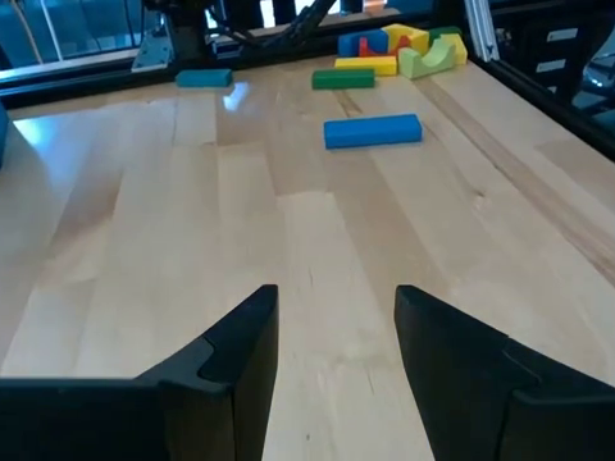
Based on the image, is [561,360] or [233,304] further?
[233,304]

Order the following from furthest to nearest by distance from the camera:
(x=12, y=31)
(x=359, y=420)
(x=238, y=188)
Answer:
(x=12, y=31)
(x=238, y=188)
(x=359, y=420)

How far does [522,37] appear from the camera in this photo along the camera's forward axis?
614 mm

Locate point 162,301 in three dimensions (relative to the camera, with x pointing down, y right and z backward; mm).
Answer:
(48, -97, -272)

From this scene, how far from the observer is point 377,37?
53.3 cm

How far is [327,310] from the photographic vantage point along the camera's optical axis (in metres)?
0.258

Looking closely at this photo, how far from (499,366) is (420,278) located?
0.212 m

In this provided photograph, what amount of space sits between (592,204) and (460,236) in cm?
10.6

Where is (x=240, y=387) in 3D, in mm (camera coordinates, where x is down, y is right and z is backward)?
(24, -10, -62)

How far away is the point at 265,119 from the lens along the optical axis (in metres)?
0.454

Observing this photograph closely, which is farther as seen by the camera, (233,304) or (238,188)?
(238,188)

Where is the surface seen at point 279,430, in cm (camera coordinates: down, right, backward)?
(10.0, -1.4, -20.5)

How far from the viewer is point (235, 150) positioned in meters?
0.410

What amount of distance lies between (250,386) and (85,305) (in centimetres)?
25.1

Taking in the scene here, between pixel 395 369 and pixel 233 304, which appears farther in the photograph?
pixel 233 304

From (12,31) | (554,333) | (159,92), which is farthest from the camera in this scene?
(12,31)

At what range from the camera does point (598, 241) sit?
0.286 meters

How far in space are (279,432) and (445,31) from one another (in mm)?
551

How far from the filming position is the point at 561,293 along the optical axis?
0.256 meters

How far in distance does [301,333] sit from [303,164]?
0.600 feet

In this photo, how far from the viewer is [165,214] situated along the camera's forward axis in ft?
1.122

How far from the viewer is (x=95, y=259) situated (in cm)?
30.8

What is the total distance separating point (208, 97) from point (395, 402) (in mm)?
424
